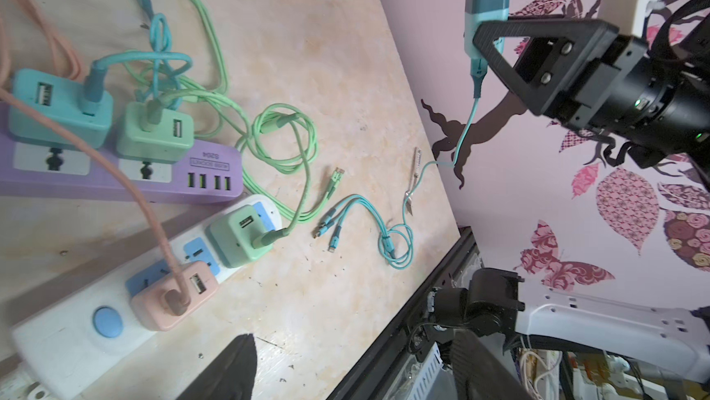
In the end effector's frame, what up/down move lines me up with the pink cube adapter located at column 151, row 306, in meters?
0.043 meters down
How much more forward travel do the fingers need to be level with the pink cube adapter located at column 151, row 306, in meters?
0.058 meters
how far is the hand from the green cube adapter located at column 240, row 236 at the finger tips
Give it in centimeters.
14.9 centimeters
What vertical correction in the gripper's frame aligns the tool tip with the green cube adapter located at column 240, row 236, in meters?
0.037 meters down
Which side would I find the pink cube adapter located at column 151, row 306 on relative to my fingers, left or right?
Left
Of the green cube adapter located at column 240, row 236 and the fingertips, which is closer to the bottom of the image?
The fingertips
